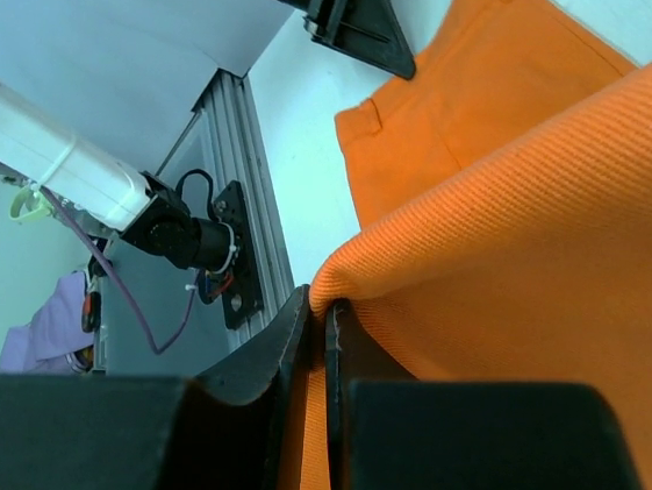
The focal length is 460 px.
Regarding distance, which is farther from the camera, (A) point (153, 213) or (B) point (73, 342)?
(B) point (73, 342)

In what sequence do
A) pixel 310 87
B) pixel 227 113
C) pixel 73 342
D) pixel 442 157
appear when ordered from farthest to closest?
pixel 73 342, pixel 227 113, pixel 310 87, pixel 442 157

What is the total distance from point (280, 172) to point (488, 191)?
48.0cm

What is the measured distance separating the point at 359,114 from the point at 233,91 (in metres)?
0.365

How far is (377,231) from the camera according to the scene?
11.3cm

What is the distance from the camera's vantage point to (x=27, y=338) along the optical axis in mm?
1307

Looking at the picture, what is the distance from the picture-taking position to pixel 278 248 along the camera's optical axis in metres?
0.534

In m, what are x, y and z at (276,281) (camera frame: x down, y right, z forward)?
(0.041, -0.057, 0.525)

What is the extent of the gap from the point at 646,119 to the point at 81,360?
1.242 m

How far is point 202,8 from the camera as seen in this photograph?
0.648 meters

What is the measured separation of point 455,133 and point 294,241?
22.6cm

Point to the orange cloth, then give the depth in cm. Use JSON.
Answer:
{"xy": [527, 194], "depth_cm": 9.0}

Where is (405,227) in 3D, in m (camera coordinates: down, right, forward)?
(-0.004, 0.019, 0.107)

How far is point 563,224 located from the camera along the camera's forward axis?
0.092 meters

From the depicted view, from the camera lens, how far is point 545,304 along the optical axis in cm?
12.5

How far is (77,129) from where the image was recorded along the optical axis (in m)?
0.759

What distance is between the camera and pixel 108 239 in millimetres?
990

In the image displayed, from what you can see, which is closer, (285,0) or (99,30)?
(285,0)
